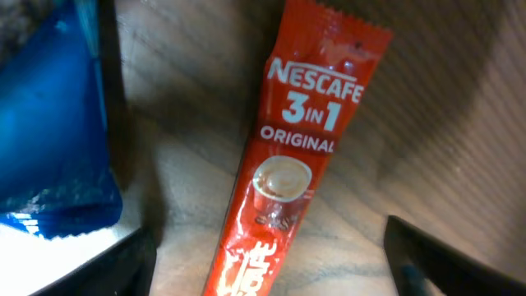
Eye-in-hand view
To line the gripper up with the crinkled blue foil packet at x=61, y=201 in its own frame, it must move 32 mm up.
